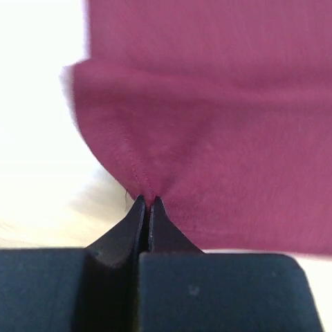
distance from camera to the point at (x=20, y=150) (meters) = 0.148
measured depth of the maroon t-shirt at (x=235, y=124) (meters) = 0.159
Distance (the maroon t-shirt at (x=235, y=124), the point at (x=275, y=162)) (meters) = 0.036
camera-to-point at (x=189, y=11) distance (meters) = 0.138
